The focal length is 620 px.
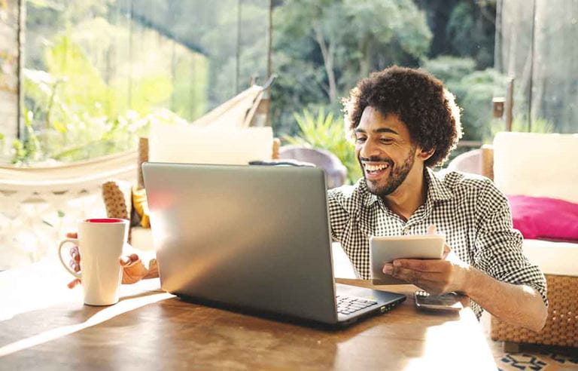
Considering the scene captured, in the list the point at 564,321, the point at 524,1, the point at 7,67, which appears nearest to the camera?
the point at 564,321

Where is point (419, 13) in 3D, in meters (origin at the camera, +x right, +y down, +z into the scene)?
(1.80, -2.36, 8.60)

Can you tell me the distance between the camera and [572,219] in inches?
92.0

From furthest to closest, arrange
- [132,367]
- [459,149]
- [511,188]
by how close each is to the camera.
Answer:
1. [459,149]
2. [511,188]
3. [132,367]

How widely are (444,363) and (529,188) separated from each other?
85.0 inches

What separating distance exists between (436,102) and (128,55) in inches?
119

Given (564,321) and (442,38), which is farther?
(442,38)

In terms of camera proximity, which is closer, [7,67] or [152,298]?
[152,298]

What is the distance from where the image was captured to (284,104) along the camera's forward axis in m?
8.87

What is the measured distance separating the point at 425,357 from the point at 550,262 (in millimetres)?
1689

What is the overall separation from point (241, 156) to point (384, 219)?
1544 millimetres

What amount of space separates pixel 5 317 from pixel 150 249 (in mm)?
1743

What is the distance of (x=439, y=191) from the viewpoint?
130 cm

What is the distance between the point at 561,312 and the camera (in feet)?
7.02

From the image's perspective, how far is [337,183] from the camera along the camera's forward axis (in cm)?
345

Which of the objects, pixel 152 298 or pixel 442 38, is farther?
pixel 442 38

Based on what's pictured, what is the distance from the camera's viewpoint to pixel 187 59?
4.66 metres

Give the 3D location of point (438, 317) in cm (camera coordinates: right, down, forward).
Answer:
(20, 18, 83)

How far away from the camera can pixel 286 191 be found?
2.33ft

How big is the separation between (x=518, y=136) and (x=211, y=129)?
1.36 metres

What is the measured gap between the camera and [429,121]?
140 cm

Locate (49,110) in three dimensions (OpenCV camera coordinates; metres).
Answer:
(-1.37, -0.43, 3.57)

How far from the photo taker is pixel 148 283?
103cm
